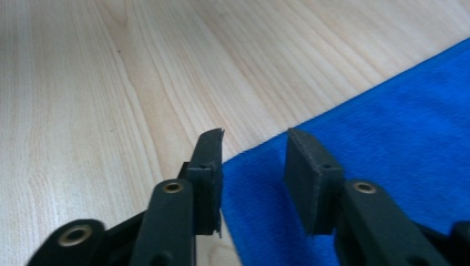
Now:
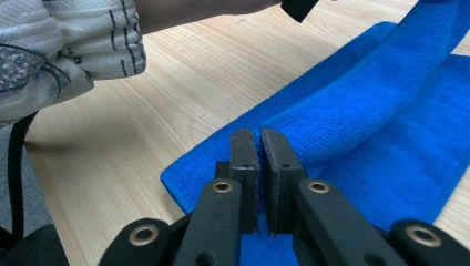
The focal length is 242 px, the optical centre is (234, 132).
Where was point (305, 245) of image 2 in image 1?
on the gripper
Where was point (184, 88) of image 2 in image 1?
[205, 92]
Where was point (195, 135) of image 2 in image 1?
hidden
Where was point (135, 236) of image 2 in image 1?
on the gripper
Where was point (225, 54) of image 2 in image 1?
[291, 40]
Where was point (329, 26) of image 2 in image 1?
out of view
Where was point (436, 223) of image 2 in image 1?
out of view
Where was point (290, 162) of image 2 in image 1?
on the gripper
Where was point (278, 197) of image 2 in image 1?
on the gripper
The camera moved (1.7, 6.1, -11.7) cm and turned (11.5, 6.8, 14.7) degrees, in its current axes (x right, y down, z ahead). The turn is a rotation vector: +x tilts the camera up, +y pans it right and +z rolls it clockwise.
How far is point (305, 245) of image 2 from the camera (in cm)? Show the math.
Same point in image 1: it moves with the camera, so can't triangulate
Depth ≈ 6.5 cm
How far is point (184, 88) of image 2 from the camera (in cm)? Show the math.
Same point in image 1: (205, 92)
Lens distortion: small
Corrected for the turn = (205, 92) rotated by (-11.5, -6.8, -14.7) degrees = (173, 153)
Shift in y = 153 - 88 = 65 px
Pixels from centre = 153 - 132 = 21 px
Depth = (focal length × move down - pixels from centre × move ahead) / shift = (242 × 6.1 - 21 × (-11.7)) / 65 = (1476.2 - (-245.7)) / 65 = 1721.9 / 65 = 26.5 cm
